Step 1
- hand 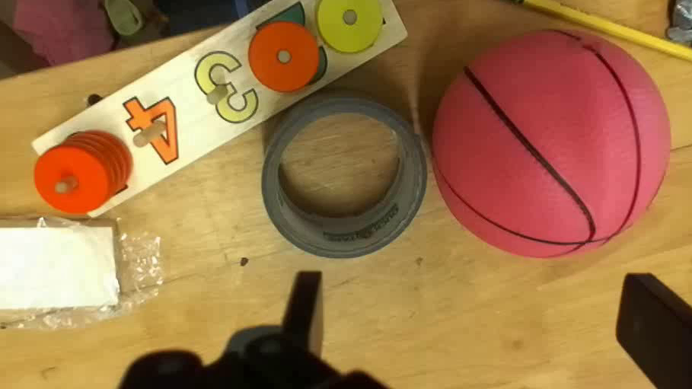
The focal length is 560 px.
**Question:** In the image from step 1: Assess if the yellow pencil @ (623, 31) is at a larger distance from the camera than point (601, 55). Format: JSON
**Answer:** {"value": true}

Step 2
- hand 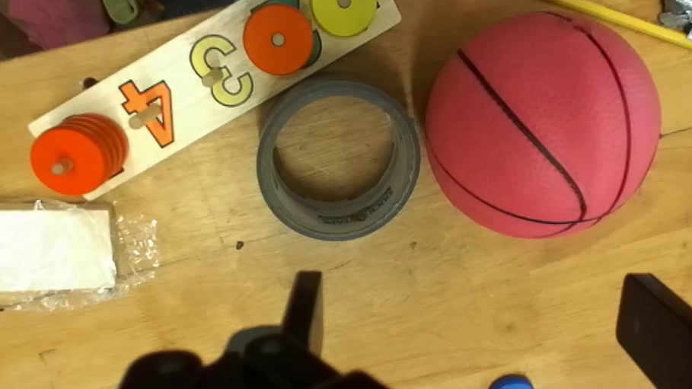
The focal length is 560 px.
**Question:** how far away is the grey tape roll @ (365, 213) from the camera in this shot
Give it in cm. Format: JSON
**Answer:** {"value_cm": 33.8}

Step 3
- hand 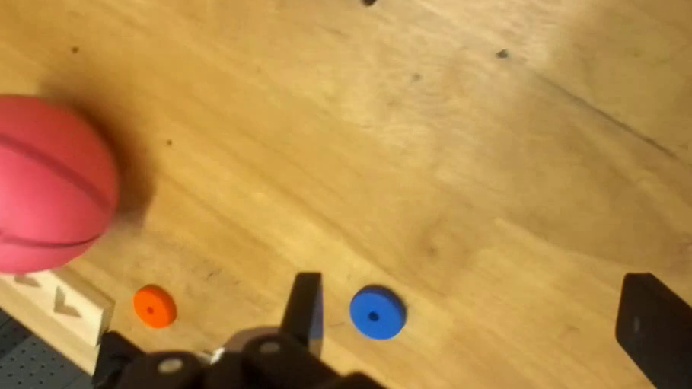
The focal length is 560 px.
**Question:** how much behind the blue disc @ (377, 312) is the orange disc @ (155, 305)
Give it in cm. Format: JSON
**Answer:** {"value_cm": 9.3}

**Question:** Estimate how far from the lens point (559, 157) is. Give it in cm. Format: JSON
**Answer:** {"value_cm": 28.8}

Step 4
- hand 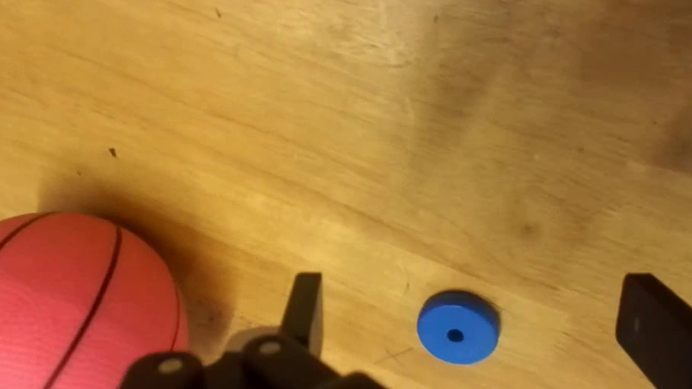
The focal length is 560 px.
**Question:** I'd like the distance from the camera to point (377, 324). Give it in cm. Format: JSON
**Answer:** {"value_cm": 28.3}

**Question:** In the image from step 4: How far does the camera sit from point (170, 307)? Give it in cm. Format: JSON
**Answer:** {"value_cm": 26.2}

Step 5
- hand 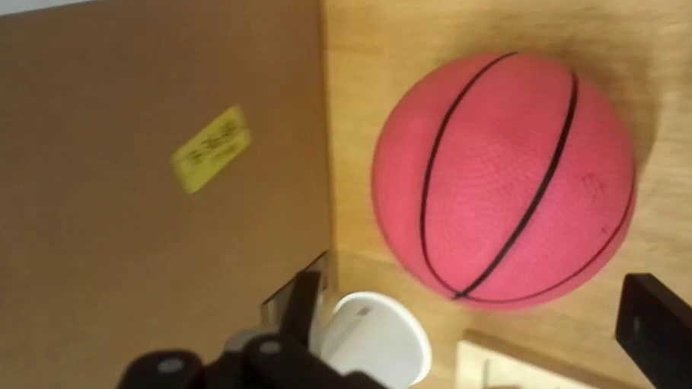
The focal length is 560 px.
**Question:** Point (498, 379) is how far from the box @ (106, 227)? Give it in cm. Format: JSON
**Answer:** {"value_cm": 27.5}

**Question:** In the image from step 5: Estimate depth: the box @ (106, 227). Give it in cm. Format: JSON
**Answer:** {"value_cm": 24.6}

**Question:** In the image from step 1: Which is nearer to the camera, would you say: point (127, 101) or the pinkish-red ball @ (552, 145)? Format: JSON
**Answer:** {"value": "pinkish-red ball @ (552, 145)"}

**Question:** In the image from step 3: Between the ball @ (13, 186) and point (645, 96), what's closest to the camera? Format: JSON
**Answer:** {"value": "point (645, 96)"}

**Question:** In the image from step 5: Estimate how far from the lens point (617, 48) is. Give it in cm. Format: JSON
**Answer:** {"value_cm": 26.6}

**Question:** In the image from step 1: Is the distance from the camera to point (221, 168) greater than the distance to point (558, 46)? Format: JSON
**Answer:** {"value": true}

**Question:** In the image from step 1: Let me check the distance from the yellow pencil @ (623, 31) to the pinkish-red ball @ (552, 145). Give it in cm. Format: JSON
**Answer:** {"value_cm": 14.3}

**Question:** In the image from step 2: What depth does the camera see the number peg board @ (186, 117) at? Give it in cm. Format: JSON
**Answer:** {"value_cm": 33.5}

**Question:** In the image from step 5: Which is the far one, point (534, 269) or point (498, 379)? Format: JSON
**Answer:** {"value": "point (498, 379)"}

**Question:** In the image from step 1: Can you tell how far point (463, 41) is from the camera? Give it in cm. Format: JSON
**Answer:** {"value_cm": 33.6}

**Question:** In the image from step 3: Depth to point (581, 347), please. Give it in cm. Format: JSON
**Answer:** {"value_cm": 32.1}

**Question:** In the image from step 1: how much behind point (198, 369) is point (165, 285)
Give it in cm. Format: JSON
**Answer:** {"value_cm": 26.4}

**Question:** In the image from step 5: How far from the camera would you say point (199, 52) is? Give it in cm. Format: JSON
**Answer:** {"value_cm": 27.0}

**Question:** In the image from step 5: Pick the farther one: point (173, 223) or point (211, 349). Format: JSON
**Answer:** {"value": "point (211, 349)"}

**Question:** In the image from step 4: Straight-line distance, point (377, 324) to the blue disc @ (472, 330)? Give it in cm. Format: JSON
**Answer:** {"value_cm": 5.1}

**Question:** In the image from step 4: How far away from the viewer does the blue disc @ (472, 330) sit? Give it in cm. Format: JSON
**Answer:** {"value_cm": 25.5}

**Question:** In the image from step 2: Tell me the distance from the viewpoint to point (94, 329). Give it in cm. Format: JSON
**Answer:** {"value_cm": 38.4}

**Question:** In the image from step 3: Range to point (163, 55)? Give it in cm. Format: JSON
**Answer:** {"value_cm": 37.5}

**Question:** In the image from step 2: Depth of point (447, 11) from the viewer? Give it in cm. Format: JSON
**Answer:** {"value_cm": 33.6}

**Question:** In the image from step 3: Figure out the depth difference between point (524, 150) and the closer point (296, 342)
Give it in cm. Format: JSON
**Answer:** {"value_cm": 17.8}

